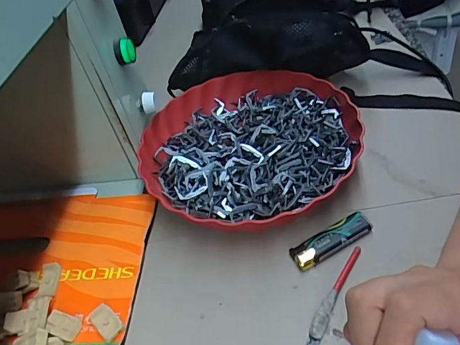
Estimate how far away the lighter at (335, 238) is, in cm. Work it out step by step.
Endpoints: (294, 262), (368, 219)
True span ≈ 8.0 cm
Span in the image = √((368 - 294)² + (262 - 219)²) = 86 px
Focal length ≈ 400 px
Depth = focal length · true span / span in the image = 400 · 8.0 / 86 = 37.2 cm
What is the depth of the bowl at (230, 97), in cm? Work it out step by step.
Endpoints: (137, 149), (363, 149)
True span ≈ 25.5 cm
Span in the image = 363 - 137 = 226 px
Depth = focal length · true span / span in the image = 400 · 25.5 / 226 = 45.1 cm
